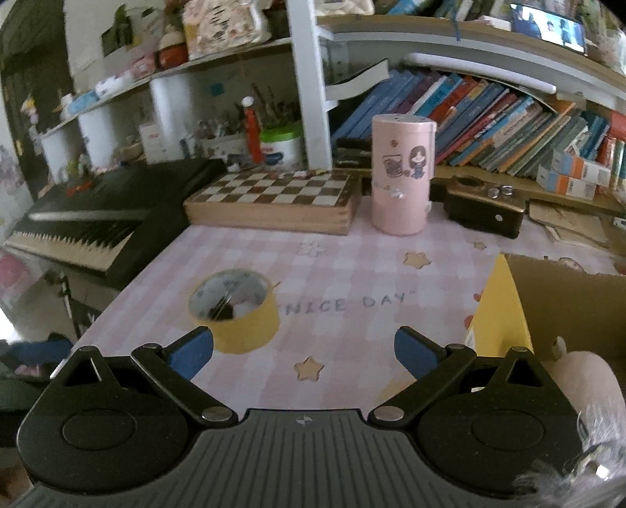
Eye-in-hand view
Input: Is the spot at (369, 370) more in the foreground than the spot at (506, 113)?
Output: Yes
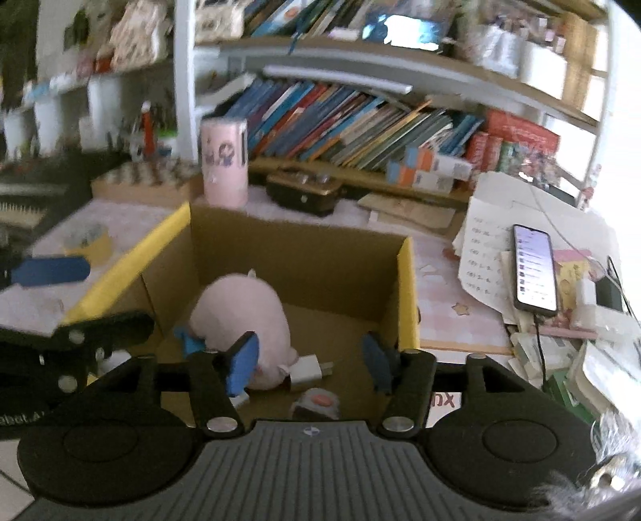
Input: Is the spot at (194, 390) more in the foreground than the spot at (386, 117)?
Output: Yes
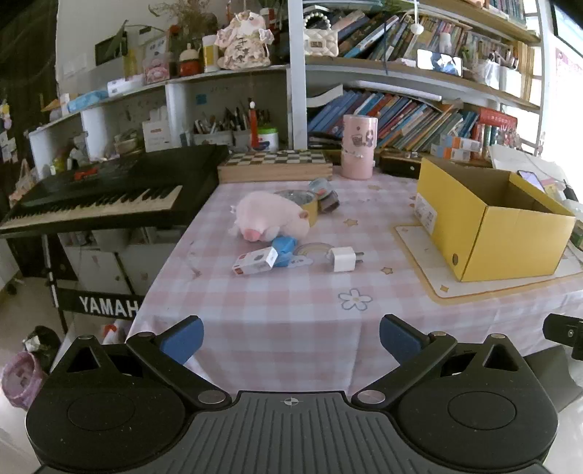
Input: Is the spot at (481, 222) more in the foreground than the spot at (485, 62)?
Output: Yes
